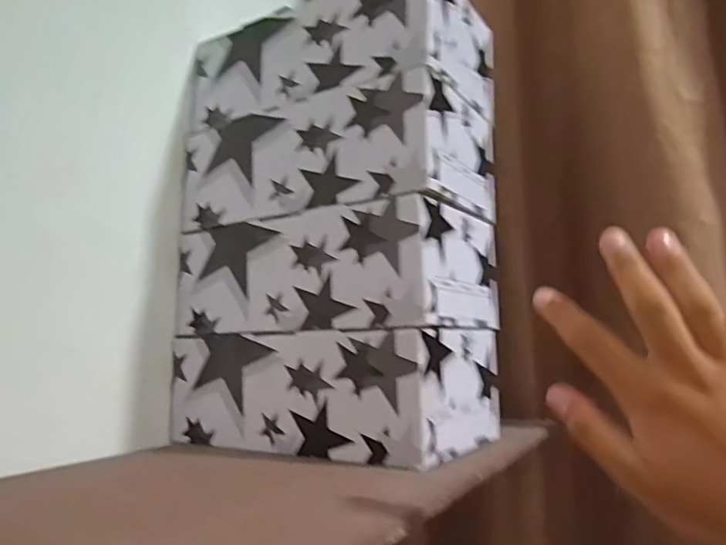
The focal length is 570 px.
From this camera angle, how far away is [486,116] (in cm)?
54.4

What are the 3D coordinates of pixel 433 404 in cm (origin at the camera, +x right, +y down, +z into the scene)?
(5.3, 9.8, 42.7)

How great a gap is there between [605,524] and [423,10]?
20.17 inches

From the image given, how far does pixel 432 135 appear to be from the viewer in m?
0.441

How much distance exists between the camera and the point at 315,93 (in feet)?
1.637

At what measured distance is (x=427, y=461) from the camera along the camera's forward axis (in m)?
0.407

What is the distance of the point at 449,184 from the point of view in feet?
1.502

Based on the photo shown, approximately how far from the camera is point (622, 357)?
275mm

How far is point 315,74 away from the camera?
20.01 inches

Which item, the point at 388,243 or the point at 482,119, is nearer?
the point at 388,243

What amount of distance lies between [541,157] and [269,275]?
33.6 cm

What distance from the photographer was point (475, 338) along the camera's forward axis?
488mm

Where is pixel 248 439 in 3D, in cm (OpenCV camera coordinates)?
(-9.9, 14.5, 49.6)

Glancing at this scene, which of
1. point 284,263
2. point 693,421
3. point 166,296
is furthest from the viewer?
point 166,296

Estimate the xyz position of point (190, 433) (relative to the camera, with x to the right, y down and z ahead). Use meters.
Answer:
(-0.161, 0.151, 0.536)

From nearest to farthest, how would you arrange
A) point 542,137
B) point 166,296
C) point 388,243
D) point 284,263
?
1. point 388,243
2. point 284,263
3. point 166,296
4. point 542,137

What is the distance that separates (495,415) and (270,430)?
7.91 inches

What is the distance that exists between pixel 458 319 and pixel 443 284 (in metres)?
0.037

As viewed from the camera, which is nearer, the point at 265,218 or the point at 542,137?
the point at 265,218

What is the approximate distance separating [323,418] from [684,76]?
450mm

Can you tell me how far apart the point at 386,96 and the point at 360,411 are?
0.247 metres

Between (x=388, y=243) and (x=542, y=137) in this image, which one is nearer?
(x=388, y=243)

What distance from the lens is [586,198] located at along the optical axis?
615mm
